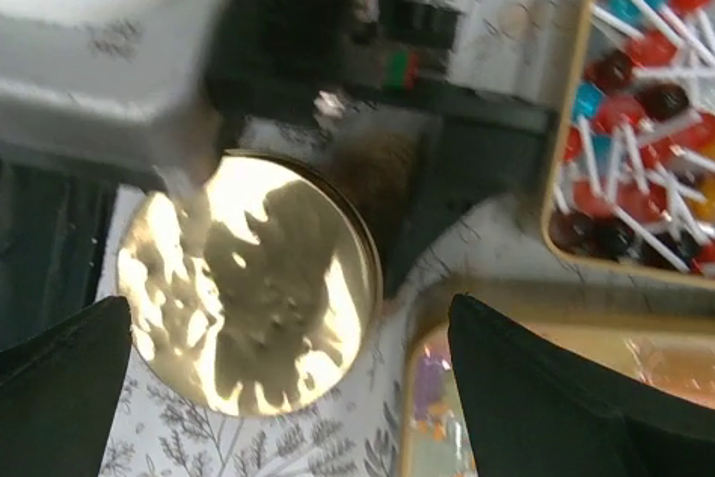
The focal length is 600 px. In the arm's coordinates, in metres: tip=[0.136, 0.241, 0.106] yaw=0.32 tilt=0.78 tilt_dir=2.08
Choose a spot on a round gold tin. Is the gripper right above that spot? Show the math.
Round gold tin: pixel (252, 276)
Spot straight below the gripper: (307, 288)
Gap right in the image ~ -0.016 m
Gap up in the image ~ 0.002 m
Image right, in the arm's axes = (cos(yaw), sin(yaw)) = (cos(0.32), sin(0.32)) = (0.949, 0.315)
Image up, in the arm's axes = (-sin(yaw), cos(yaw)) = (-0.315, 0.949)
Move = gap right * image right + gap up * image up = -0.016 * (0.949, 0.315) + 0.002 * (-0.315, 0.949) = (-0.016, -0.003) m
Goal = tip + move = (0.136, 0.241) + (-0.016, -0.003) = (0.120, 0.238) m
Distance to move = sqrt((-0.016)**2 + (-0.003)**2) = 0.016 m
Lined up (within 0.02 m)? 0.016 < 0.02, so yes
